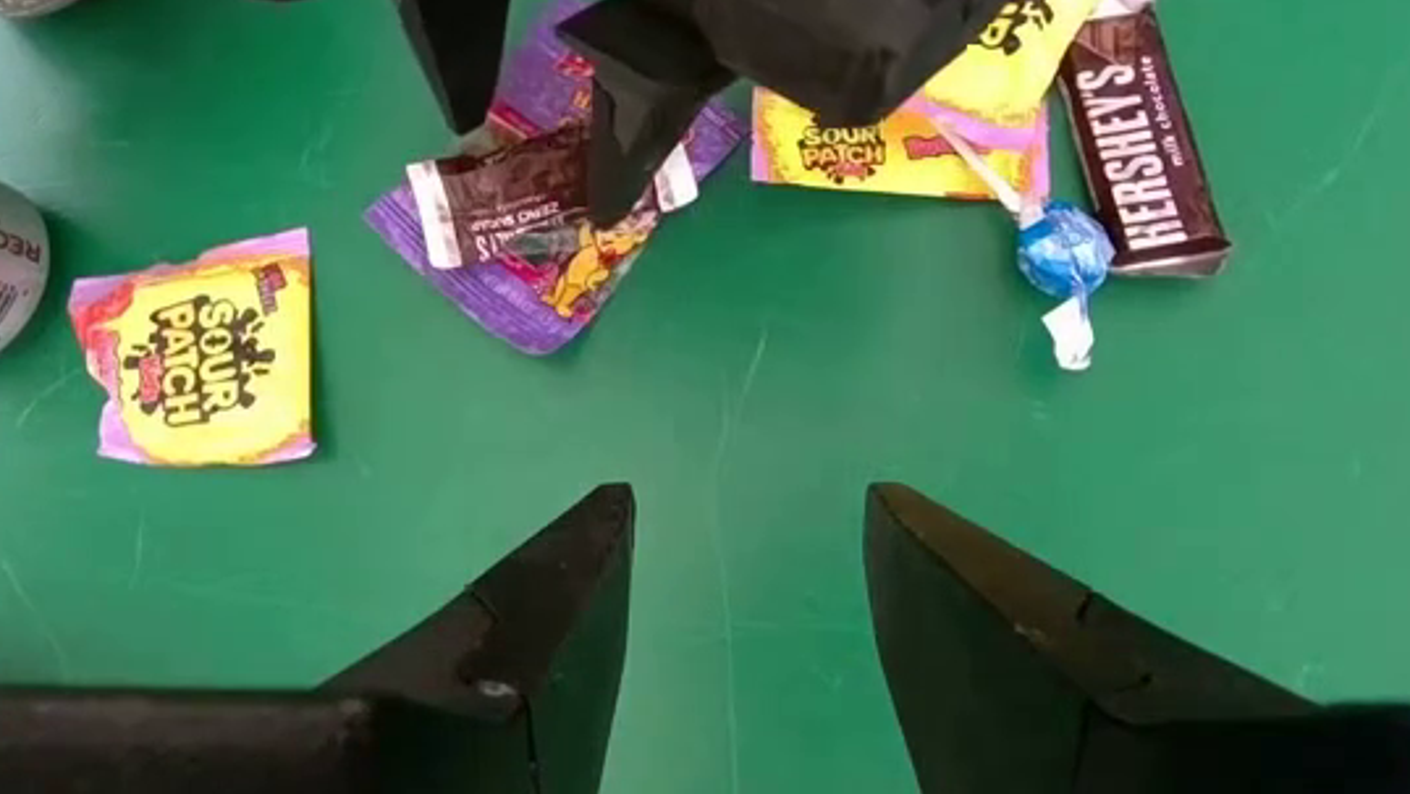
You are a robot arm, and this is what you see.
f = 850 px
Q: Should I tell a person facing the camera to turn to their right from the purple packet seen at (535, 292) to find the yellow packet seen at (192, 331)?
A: Yes
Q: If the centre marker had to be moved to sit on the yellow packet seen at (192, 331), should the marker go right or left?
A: Left
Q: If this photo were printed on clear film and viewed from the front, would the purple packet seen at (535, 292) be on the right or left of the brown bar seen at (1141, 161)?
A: Left
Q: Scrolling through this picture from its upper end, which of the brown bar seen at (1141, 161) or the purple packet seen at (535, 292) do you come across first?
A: The brown bar
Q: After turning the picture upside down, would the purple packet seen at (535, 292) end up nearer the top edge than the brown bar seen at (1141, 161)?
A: Yes
